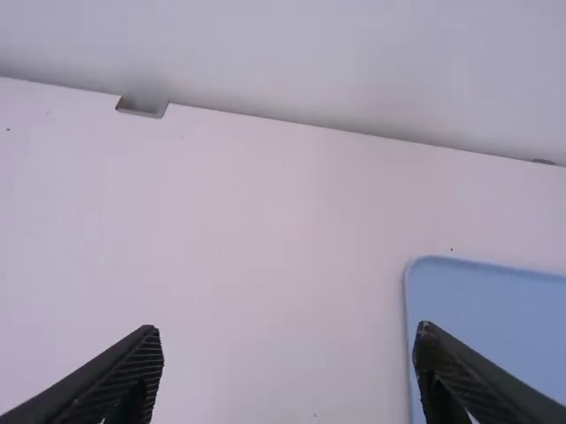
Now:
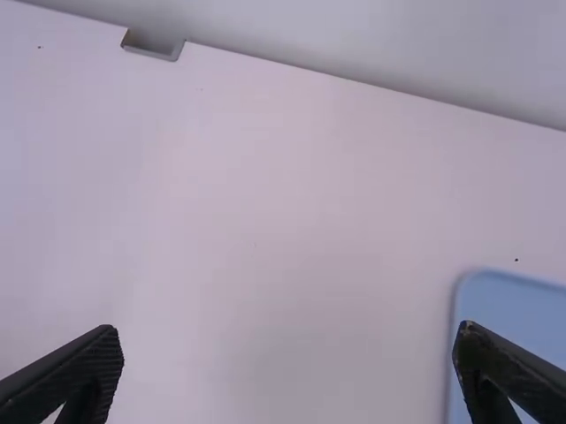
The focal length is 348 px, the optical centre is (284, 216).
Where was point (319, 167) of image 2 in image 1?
[283, 189]
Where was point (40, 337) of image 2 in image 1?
[47, 343]
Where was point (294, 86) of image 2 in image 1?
[258, 131]
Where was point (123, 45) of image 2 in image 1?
[117, 108]
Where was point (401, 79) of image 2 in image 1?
[343, 123]
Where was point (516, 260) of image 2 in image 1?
[451, 248]
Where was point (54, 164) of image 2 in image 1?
[60, 200]
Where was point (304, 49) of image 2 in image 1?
[264, 104]
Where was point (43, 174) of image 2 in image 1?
[51, 208]
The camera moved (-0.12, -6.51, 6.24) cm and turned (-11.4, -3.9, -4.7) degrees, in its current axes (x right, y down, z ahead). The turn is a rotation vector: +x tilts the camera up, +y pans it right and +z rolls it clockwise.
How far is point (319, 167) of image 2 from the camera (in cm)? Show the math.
In image 1: (283, 189)
Lens distortion: small
Without the rotation = (283, 189) rotated by (11.4, 3.9, 4.7) degrees = (312, 118)
Shift in y = 118 − 167 = -49 px
Pixels from centre = 118 − 216 = -98 px
Depth = (focal length × move down − pixels from centre × move ahead) / shift = (348 × (-6.51) − (-98) × 6.24) / (-49) = (-2265.48 − (-611.52)) / (-49) = -1653.96 / (-49) = 33.8 cm
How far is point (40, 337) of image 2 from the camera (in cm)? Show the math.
In image 1: (47, 343)
Lens distortion: small
Without the rotation = (47, 343) rotated by (11.4, 3.9, 4.7) degrees = (84, 249)
Shift in y = 249 − 337 = -88 px
Pixels from centre = 249 − 216 = 33 px
Depth = (focal length × move down − pixels from centre × move ahead) / shift = (348 × (-6.51) − 33 × 6.24) / (-88) = (-2265.48 − 205.92) / (-88) = -2471.4 / (-88) = 28.1 cm
